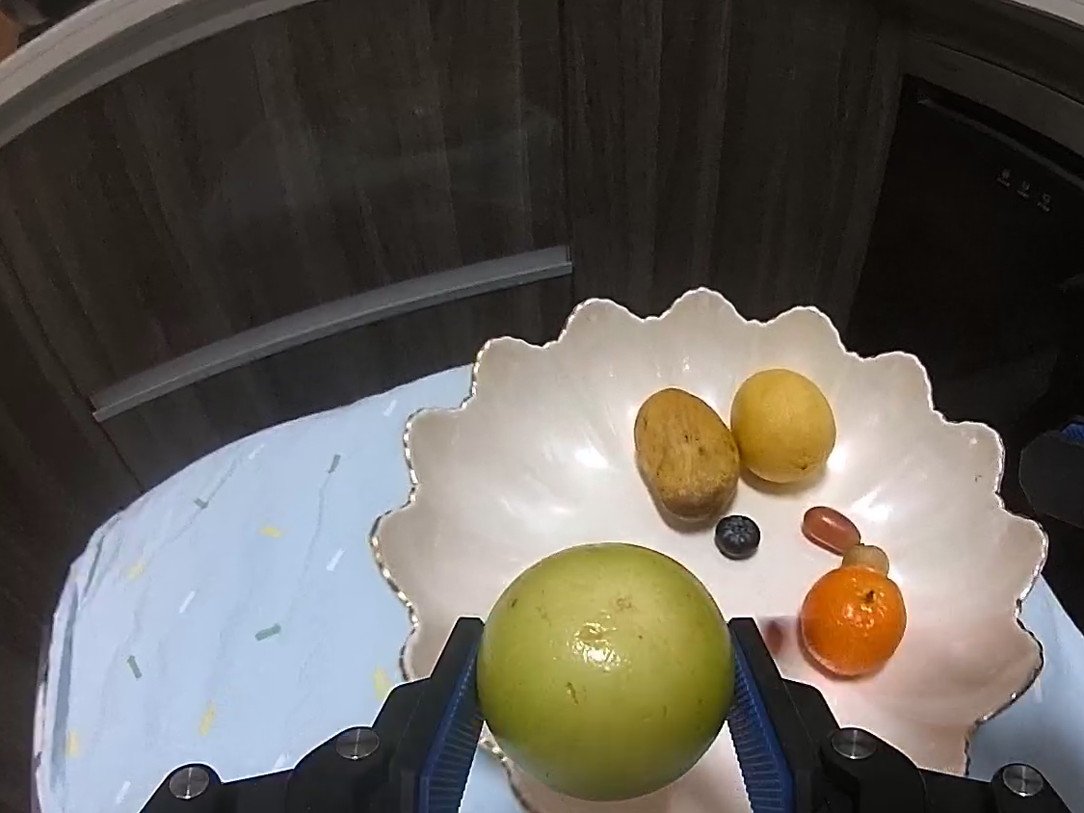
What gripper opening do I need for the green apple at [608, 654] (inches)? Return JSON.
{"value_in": 1.7}
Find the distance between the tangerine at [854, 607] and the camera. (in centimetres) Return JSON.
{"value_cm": 22.1}
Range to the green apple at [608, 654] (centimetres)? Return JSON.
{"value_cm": 8.4}
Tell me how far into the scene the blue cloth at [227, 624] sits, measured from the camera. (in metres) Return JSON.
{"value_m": 0.256}
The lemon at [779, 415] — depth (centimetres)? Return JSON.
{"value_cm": 27.6}
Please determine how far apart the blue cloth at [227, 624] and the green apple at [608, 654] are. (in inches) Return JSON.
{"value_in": 10.4}
